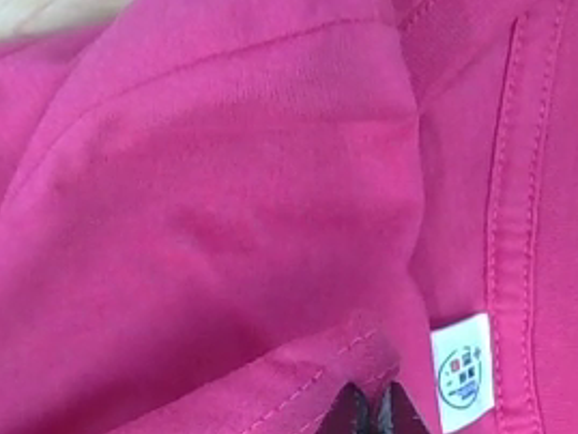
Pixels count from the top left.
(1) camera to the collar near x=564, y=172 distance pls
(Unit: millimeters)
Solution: 197
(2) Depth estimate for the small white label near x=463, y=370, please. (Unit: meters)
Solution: 0.205
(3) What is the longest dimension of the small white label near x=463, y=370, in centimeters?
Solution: 2.6
